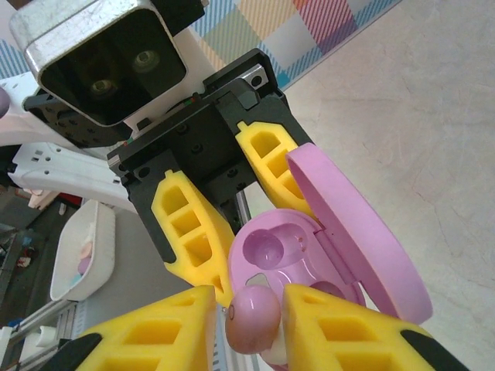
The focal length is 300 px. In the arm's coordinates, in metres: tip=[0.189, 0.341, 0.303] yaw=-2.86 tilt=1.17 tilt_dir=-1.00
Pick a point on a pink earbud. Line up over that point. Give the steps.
Pink earbud: pixel (253, 316)
Where the gripper would land: (248, 301)
Error right in the picture ~ 0.005 m
Error up in the picture ~ -0.007 m
Picture right, in the arm's axes = (cos(yaw), sin(yaw)) = (cos(-2.86), sin(-2.86)) = (-0.961, -0.278)
Picture up, in the arm's axes = (-sin(yaw), cos(yaw)) = (0.278, -0.961)
Move = error right * picture right + error up * picture up = 0.005 * (-0.961, -0.278) + (-0.007) * (0.278, -0.961) = (-0.007, 0.005) m
Goal = tip + move = (0.189, 0.341) + (-0.007, 0.005) = (0.182, 0.346) m
Length of the move = sqrt((-0.007)**2 + 0.005**2) = 0.009 m
Already lined up (within 0.02 m)? 0.009 < 0.02, so yes
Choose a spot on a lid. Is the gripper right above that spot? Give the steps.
Lid: pixel (379, 263)
Where the gripper would land: (248, 301)
Error right in the picture ~ 0.041 m
Error up in the picture ~ 0.000 m
Picture right, in the arm's axes = (cos(yaw), sin(yaw)) = (cos(-2.86), sin(-2.86)) = (-0.961, -0.278)
Picture up, in the arm's axes = (-sin(yaw), cos(yaw)) = (0.278, -0.961)
Move = error right * picture right + error up * picture up = 0.041 * (-0.961, -0.278) + 0.000 * (0.278, -0.961) = (-0.039, -0.011) m
Goal = tip + move = (0.189, 0.341) + (-0.039, -0.011) = (0.150, 0.330) m
Length of the move = sqrt((-0.039)**2 + (-0.011)**2) = 0.041 m
Lined up (within 0.02 m)? 0.041 >= 0.02, so no
